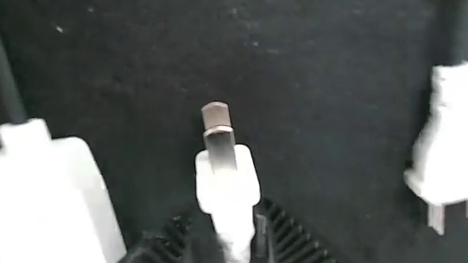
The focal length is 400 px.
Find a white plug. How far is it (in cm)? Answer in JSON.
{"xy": [456, 154], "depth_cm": 11.3}
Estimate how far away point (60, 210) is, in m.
0.107
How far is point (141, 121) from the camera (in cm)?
11.7
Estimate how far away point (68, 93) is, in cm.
11.2
